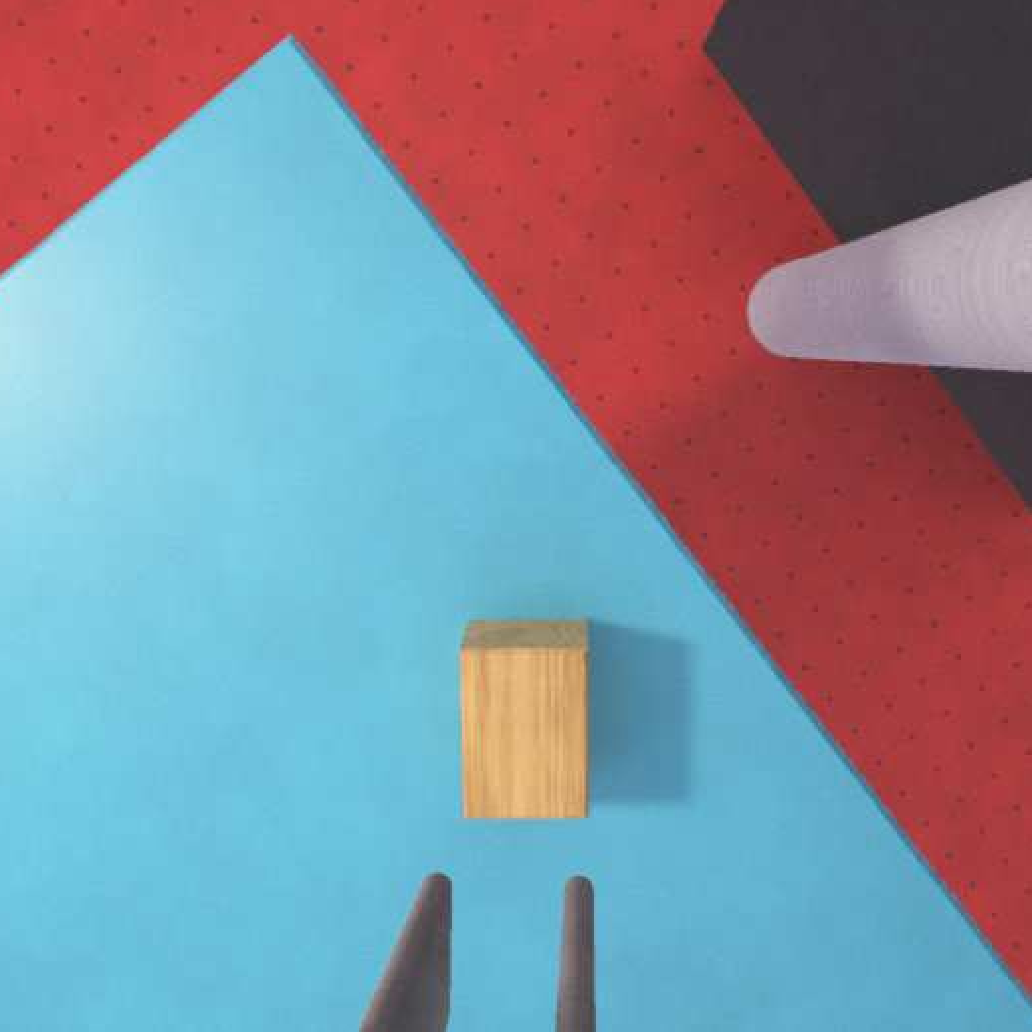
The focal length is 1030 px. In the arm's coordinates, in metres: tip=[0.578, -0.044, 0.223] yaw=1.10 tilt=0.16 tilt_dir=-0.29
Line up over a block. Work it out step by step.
Block: at (525, 720)
Going straight down, the gripper lands at: (538, 590)
Offset right in the image ≈ -0.002 m
Offset up in the image ≈ -0.033 m
Image right, in the arm's axes = (cos(yaw), sin(yaw)) = (cos(1.10), sin(1.10)) = (0.454, 0.891)
Image up, in the arm's axes = (-sin(yaw), cos(yaw)) = (-0.891, 0.454)
Move = offset right · image right + offset up · image up = -0.002 · (0.454, 0.891) + (-0.033) · (-0.891, 0.454) = (0.028, -0.017) m
New position = tip + move = (0.578, -0.044) + (0.028, -0.017) = (0.606, -0.061) m
Distance to move = √(0.028² + (-0.017)²) = 0.033 m
Lined up before moving (within 0.02 m)? 0.033 ≥ 0.02, so no
